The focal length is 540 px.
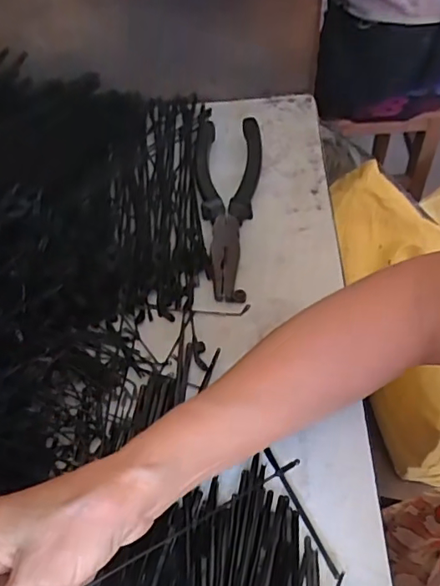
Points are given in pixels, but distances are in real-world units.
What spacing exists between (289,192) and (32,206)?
8.21 inches

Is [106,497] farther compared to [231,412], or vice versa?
[231,412]

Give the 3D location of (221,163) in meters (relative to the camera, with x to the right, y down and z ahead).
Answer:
(0.004, -0.104, 0.506)

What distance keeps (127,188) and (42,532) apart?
0.336 metres

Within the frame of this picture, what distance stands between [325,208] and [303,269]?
6.9 cm

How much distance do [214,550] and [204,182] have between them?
0.976ft

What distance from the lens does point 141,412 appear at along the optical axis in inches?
14.29

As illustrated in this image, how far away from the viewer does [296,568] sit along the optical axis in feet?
0.945

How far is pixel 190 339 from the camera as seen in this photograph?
39.6 cm

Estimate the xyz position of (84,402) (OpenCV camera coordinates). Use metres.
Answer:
(-0.093, 0.080, 0.370)

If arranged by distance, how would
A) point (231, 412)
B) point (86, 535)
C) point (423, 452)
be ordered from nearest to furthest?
point (86, 535) → point (231, 412) → point (423, 452)

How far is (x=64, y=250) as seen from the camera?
1.318 feet

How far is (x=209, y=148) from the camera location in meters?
0.509

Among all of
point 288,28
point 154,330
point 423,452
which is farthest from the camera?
point 423,452

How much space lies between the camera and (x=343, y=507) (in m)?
0.315

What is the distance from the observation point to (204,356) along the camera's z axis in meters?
0.386

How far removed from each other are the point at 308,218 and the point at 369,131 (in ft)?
2.059

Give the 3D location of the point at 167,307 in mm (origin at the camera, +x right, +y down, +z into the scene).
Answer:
(-39, 16, 414)

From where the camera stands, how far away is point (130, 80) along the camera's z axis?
0.556m

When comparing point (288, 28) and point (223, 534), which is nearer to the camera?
point (223, 534)

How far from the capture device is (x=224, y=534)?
306mm
